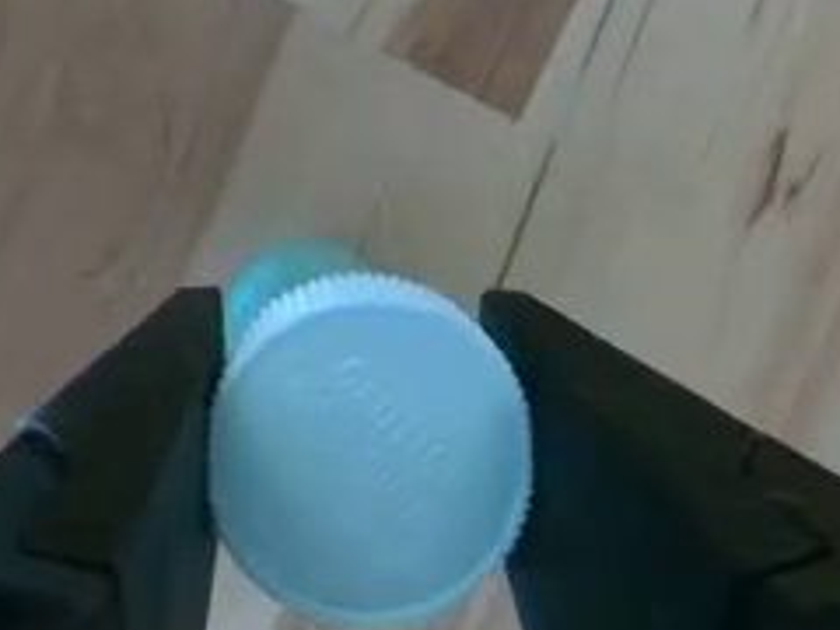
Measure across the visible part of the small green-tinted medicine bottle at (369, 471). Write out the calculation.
Physical span ~ 2.8 cm
Opposite edges: (369, 267), (369, 628)
Span in the image = 628 - 267 = 361 px
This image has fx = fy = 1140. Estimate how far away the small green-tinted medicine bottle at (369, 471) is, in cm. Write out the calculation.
Distance = focal length * physical span / span in the image = 1140 * 2.8 / 361 = 8.8 cm
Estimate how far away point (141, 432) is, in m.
0.07
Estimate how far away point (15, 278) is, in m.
0.15
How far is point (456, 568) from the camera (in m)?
0.09
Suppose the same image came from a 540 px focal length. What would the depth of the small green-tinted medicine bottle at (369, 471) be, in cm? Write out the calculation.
Distance = focal length * physical span / span in the image = 540 * 2.8 / 361 = 4.2 cm
